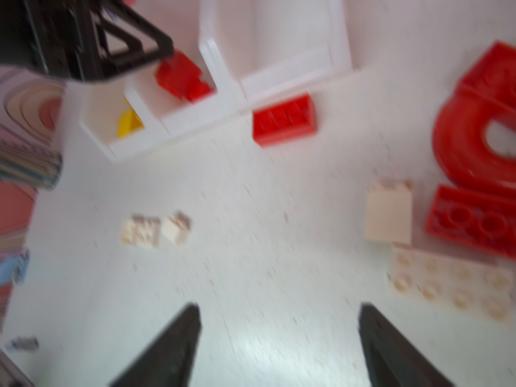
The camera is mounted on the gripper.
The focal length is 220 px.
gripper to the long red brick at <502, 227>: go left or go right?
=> Right.
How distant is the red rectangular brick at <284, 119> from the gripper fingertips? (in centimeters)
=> 17.1 centimetres.
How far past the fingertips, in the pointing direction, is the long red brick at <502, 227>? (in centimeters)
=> 4.4 centimetres.
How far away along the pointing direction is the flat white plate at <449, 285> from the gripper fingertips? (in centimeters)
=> 3.5 centimetres.
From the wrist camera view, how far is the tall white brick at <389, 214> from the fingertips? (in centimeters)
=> 11.7 centimetres.
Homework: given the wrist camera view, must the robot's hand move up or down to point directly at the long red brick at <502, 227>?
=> Up.
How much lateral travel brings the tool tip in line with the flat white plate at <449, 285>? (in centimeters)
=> 11.1 centimetres to the right.
